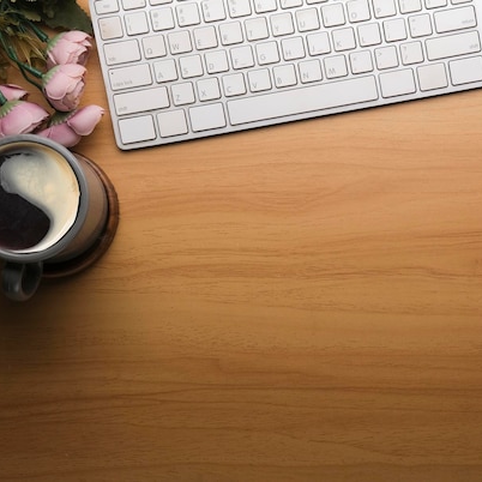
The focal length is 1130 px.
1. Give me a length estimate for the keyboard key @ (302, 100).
Approximately 4.3in.
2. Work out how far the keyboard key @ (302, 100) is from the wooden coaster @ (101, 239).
Just about 7.0in.
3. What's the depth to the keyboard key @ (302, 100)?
About 32.3in.
